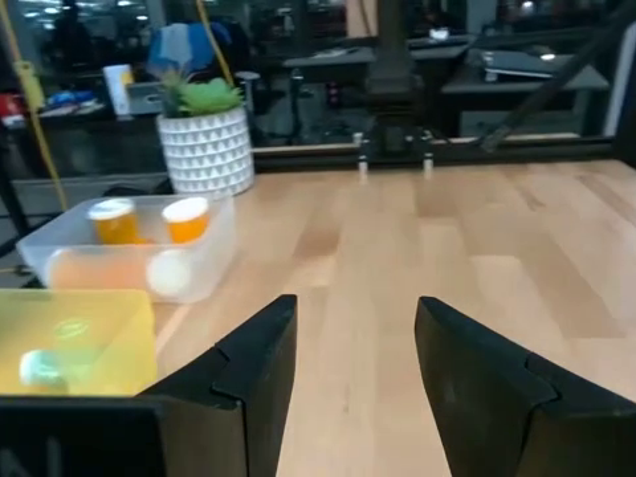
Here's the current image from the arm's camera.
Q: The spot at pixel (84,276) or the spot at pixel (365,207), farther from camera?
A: the spot at pixel (365,207)
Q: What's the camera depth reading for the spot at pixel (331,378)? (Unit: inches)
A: around 12.2 inches
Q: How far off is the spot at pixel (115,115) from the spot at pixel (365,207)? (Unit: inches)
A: around 72.2 inches
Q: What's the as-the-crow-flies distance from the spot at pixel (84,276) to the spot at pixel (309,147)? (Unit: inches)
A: around 20.1 inches
